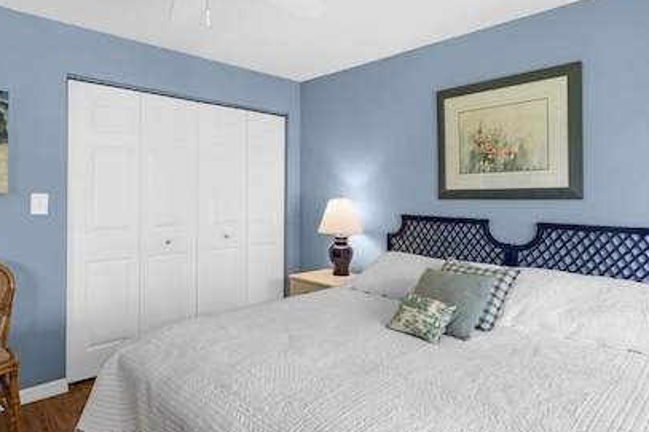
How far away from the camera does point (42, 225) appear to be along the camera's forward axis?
279 cm

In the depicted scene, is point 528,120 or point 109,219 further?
point 109,219

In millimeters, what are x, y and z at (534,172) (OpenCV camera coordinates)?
(1315, -272, 2580)

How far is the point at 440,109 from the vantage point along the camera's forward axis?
303 cm

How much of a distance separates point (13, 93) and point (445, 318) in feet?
9.29

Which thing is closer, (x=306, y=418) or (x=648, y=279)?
(x=306, y=418)

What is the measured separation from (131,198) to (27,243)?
68 centimetres

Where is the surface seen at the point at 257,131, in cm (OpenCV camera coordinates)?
(-61, -79, 390)

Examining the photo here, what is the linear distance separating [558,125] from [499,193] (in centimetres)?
55

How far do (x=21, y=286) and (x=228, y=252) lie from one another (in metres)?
1.47

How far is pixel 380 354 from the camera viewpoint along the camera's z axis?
174 centimetres

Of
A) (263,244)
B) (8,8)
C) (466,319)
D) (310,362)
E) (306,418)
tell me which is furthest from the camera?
(263,244)

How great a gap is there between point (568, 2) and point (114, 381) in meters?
3.05

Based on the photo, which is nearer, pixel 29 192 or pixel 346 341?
pixel 346 341

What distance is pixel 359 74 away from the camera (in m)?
3.63

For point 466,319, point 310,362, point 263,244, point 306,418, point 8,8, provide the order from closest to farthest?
point 306,418
point 310,362
point 466,319
point 8,8
point 263,244

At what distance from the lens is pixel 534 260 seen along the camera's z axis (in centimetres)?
258

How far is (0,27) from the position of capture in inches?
101

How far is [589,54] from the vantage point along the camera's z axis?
2333 millimetres

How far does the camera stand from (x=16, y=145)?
2670 millimetres

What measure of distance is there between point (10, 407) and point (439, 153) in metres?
2.95

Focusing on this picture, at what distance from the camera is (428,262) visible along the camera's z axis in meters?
2.75

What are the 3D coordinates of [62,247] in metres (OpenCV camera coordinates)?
(-1.71, 0.20, 2.86)
